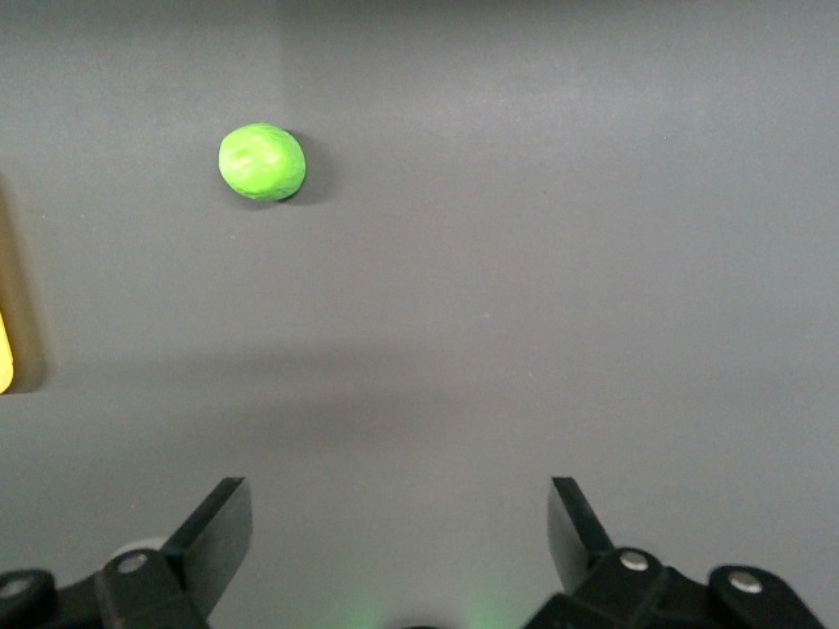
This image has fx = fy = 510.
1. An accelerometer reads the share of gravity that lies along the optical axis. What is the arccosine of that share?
about 13°
